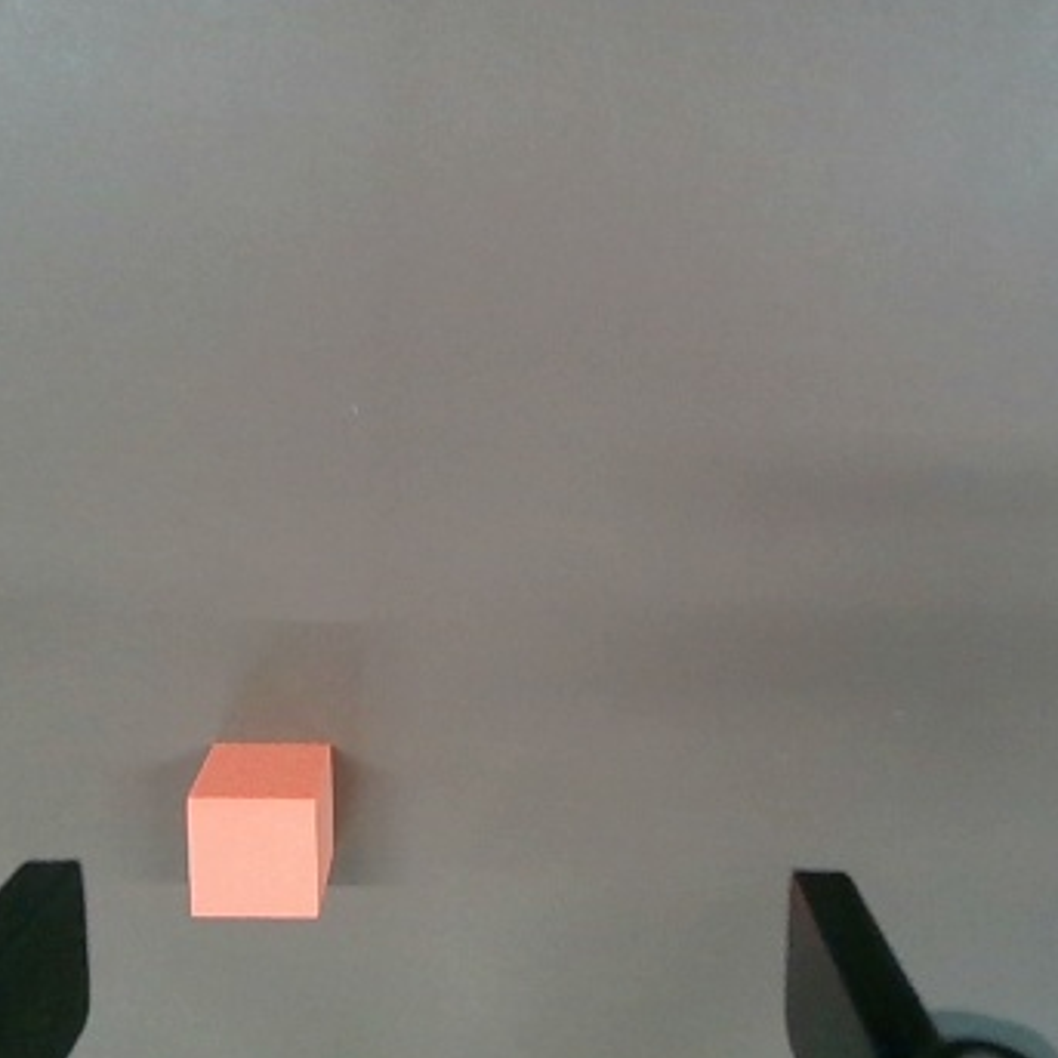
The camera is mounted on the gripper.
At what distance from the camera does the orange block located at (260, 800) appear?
557 mm
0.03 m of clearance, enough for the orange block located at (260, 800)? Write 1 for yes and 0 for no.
0
